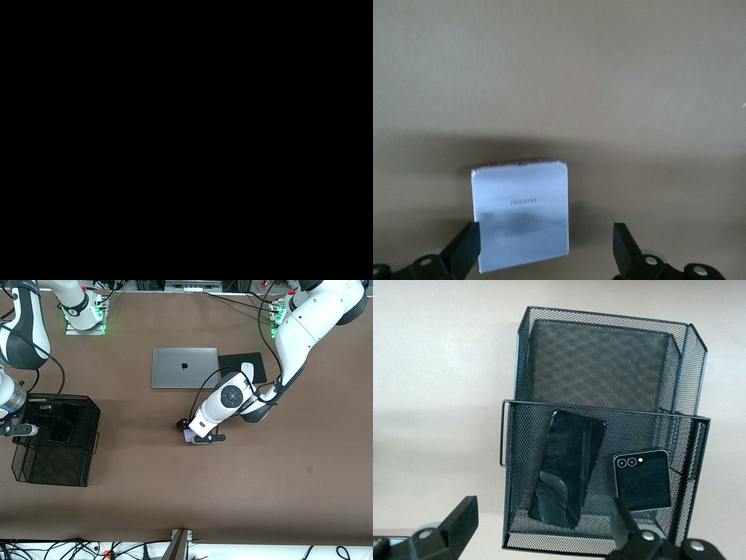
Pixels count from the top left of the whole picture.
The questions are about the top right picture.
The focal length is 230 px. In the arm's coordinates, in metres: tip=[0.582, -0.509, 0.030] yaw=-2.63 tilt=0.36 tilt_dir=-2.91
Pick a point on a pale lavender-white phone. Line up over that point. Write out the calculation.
Pale lavender-white phone: pixel (520, 216)
Going straight down, the gripper lands at: (544, 223)
Offset right in the image ≈ -0.018 m
Offset up in the image ≈ 0.008 m
Image right, in the arm's axes = (cos(yaw), sin(yaw)) = (cos(-2.63), sin(-2.63)) = (-0.872, -0.490)
Image up, in the arm's axes = (-sin(yaw), cos(yaw)) = (0.490, -0.872)
Move = offset right · image right + offset up · image up = -0.018 · (-0.872, -0.490) + 0.008 · (0.490, -0.872) = (0.020, 0.002) m
Target = tip + move = (0.582, -0.509) + (0.020, 0.002) = (0.602, -0.507) m
Distance to move = √(0.020² + 0.002²) = 0.02010 m
Lined up already (within 0.02 m)? 0.02010 ≥ 0.02, so no
